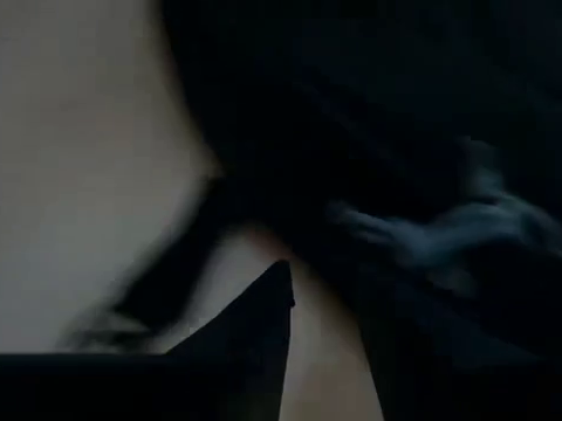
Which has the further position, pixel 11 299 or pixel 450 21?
pixel 450 21

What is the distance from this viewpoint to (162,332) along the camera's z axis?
15.1 centimetres

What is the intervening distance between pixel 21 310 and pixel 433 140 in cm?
19.7

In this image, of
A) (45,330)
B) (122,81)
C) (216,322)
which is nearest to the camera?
(216,322)

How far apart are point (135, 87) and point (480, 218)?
0.587ft

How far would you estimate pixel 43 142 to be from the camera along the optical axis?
174 millimetres

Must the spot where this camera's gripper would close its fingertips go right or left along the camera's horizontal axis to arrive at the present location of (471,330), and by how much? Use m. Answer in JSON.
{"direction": "right", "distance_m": 0.021}

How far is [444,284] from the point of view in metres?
0.17

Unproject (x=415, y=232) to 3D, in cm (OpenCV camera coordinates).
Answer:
(6.1, 1.0, 17.1)

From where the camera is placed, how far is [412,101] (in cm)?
20.1

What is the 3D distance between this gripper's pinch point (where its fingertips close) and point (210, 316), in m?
0.07

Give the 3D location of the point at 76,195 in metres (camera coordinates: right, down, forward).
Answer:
(-0.090, -0.006, 0.167)

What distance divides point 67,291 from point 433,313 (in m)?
0.14

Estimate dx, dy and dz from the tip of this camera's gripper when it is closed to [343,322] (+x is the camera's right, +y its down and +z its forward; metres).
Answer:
(0.015, 0.029, 0.056)

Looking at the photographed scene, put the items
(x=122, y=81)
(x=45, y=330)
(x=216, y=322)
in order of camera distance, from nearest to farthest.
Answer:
1. (x=216, y=322)
2. (x=45, y=330)
3. (x=122, y=81)

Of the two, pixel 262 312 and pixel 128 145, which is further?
pixel 128 145

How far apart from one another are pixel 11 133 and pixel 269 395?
0.17 metres

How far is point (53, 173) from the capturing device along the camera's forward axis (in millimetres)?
169

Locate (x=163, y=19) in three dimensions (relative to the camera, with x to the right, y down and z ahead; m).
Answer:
(-0.065, -0.105, 0.209)

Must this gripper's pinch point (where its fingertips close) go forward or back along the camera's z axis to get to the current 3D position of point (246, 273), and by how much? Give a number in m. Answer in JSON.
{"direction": "forward", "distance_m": 0.057}

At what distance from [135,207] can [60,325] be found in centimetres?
5.5

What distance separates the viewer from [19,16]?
0.20m

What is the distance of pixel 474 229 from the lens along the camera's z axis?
171 mm

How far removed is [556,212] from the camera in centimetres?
18.2

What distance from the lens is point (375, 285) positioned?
87mm

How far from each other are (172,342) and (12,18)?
0.610 ft
